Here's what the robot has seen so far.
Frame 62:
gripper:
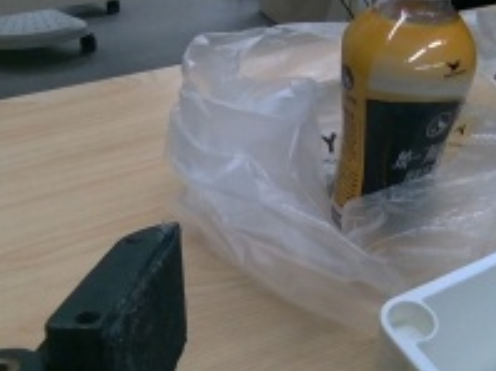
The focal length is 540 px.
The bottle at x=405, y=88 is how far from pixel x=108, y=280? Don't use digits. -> seven inches
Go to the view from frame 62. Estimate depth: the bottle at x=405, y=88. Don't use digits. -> nine inches
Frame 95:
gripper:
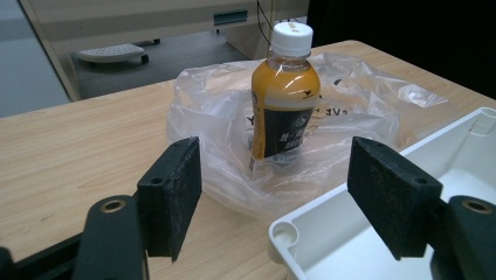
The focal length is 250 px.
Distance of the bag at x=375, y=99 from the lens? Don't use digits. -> thirteen inches
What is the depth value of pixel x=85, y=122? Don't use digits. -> fourteen inches
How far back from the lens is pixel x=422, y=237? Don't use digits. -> three inches
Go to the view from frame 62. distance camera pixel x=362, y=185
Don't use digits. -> ten inches
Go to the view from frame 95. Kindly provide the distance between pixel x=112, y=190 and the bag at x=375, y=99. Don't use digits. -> thirteen inches
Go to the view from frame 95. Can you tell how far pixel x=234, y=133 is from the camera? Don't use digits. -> nine inches
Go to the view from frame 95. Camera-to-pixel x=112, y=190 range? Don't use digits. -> eleven inches
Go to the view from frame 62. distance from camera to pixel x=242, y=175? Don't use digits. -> nine inches
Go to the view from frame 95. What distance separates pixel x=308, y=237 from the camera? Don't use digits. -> eight inches
